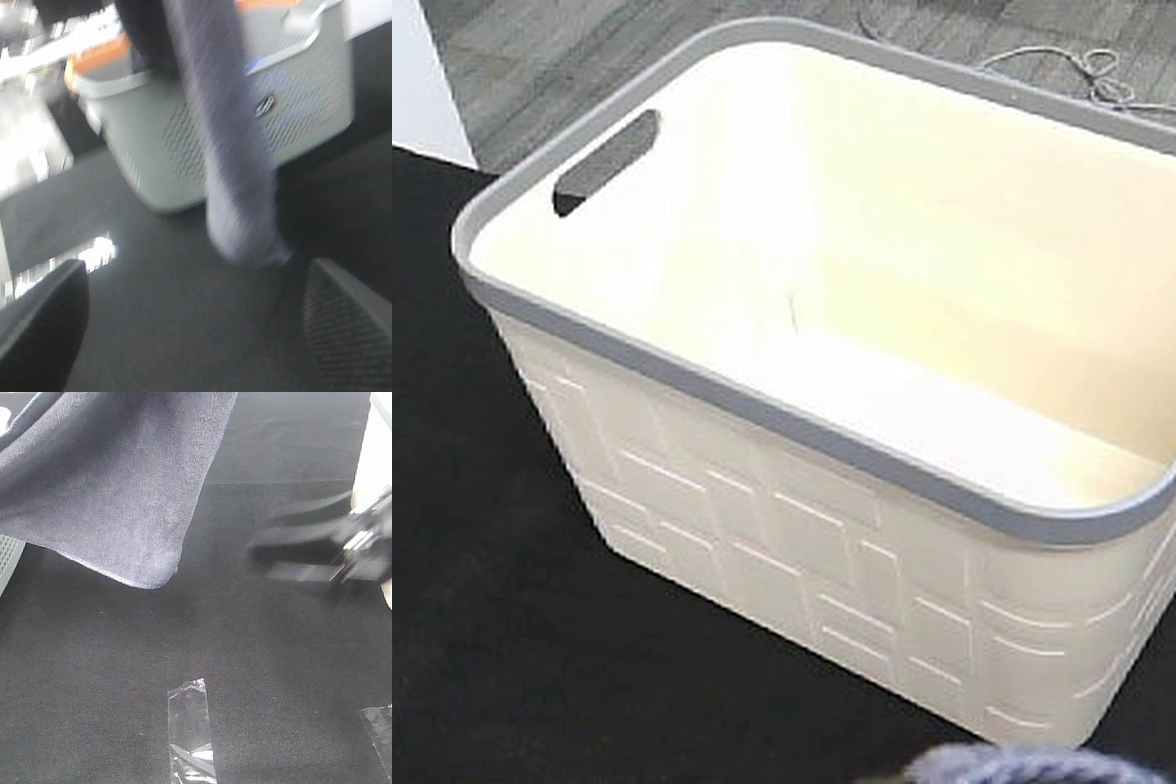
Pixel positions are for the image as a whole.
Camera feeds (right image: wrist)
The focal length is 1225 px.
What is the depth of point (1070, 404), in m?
0.745
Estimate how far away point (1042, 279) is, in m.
0.699
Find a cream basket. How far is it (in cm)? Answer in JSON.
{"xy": [879, 496], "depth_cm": 51.3}
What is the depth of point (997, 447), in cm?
75.2
